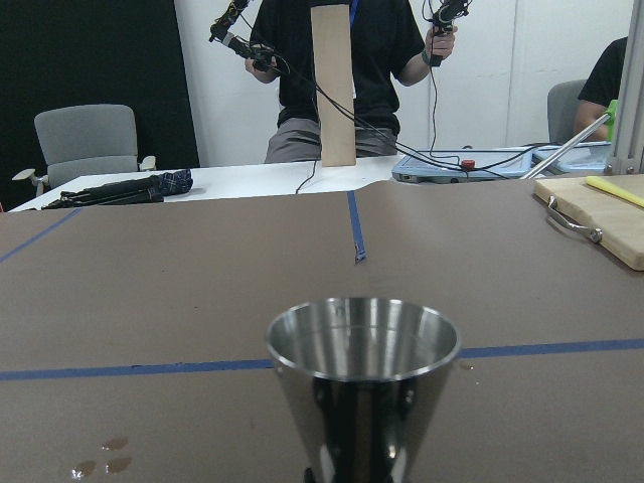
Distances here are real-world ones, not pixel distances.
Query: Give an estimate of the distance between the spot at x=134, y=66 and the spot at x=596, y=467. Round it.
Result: 2.4m
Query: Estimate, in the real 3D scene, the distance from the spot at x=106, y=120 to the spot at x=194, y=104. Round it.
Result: 0.4m
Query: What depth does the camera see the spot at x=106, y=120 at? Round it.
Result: 2.2m
